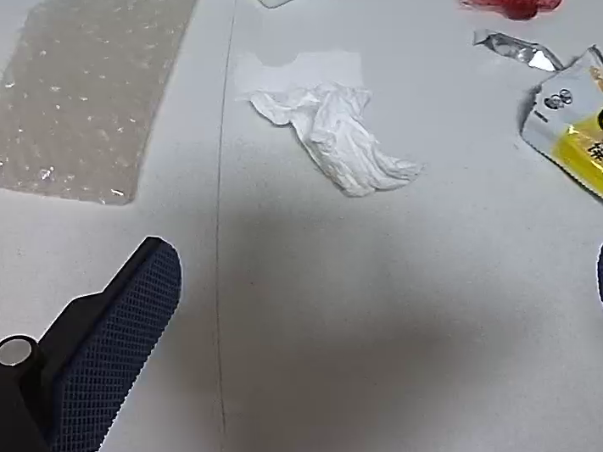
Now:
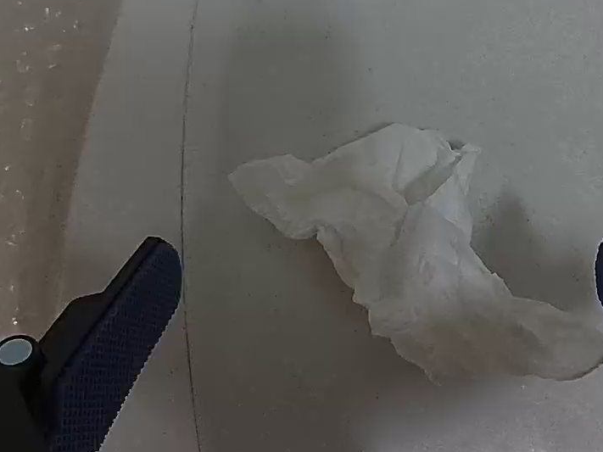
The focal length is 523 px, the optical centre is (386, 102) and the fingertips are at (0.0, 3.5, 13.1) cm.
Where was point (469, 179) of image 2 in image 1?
[364, 101]
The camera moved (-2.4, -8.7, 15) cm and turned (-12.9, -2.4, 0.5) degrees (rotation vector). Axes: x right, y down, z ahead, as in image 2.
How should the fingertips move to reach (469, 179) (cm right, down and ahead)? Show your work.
In image 1: (364, 101)
Lens distortion: small
With the camera's turn undone = (364, 101) rotated by (12.9, 2.4, -0.5) degrees = (385, -19)
Disparity in y = -19 - 179 = -198 px
Pixels from centre = -19 - 102 = -121 px
Depth = (focal length * move down - pixels from centre * move ahead) / disparity = (523 * (-8.7) - (-121) * 15) / (-198) = (-4550.1 - (-1815)) / (-198) = -2735.1 / (-198) = 13.8 cm
Right of the camera = (x - centre x) * depth / focal length = (469 - 386) * 13.8 / 523 = 2.2 cm
Down from the camera = (y - centre y) * depth / focal length = (179 - 102) * 13.8 / 523 = 2.0 cm
Offset = (right, down, depth) - fingertips = (2.2, 2.0, 13.8) - (0.0, 3.5, 13.1) = (2.2, -1.5, 0.7) cm
Between the fingers? maybe
